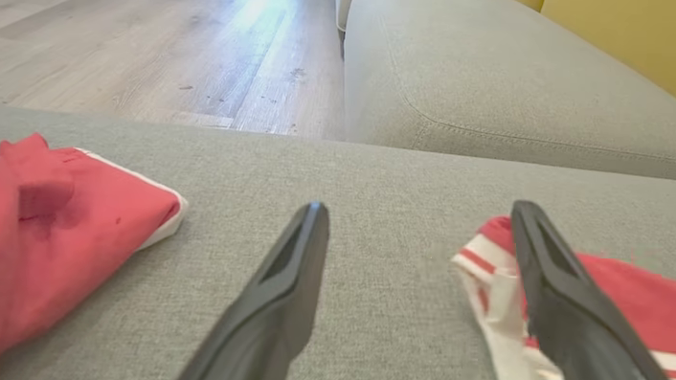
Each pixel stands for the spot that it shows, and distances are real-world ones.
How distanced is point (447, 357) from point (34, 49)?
1538mm

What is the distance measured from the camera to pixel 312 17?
2.19 m

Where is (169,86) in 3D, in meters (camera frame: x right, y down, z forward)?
(-0.432, -0.270, 1.295)

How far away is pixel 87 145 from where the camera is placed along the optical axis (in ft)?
1.04

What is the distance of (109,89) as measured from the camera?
1232mm

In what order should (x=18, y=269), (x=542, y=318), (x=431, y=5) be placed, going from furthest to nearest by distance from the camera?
(x=431, y=5) → (x=18, y=269) → (x=542, y=318)

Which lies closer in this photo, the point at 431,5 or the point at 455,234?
the point at 455,234

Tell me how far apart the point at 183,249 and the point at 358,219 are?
8.8 centimetres

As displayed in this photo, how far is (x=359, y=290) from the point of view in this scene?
21.1 centimetres

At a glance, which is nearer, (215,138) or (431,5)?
(215,138)

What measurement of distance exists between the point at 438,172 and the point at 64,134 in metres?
0.25

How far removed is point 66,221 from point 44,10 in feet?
5.89

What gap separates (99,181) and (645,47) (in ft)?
3.53

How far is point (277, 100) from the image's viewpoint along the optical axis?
1.32 metres

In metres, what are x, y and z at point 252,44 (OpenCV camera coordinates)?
(-0.292, -0.510, 1.694)

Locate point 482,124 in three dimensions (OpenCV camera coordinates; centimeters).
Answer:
(16.9, -7.6, 53.0)

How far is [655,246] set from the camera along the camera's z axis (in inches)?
10.53

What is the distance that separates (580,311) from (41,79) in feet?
4.58

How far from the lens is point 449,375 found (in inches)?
6.96

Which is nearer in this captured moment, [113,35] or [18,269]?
[18,269]

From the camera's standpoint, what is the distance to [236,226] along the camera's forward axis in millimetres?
243

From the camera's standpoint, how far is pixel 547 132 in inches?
21.07

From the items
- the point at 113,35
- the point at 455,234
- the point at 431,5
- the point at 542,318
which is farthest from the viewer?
the point at 113,35
